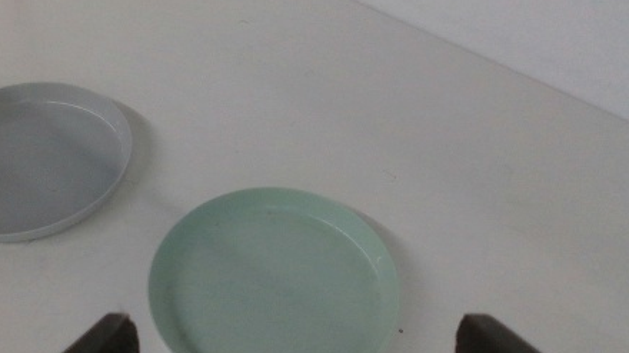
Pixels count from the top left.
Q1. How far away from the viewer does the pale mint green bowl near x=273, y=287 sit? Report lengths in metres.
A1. 0.488 metres

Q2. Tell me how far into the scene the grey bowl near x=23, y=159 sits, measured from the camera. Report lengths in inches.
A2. 22.0 inches

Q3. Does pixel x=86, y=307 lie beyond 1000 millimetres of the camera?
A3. no

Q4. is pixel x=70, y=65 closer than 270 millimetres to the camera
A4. no

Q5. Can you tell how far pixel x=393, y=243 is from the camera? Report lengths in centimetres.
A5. 53.0 centimetres

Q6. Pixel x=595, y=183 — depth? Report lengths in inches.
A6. 23.4 inches

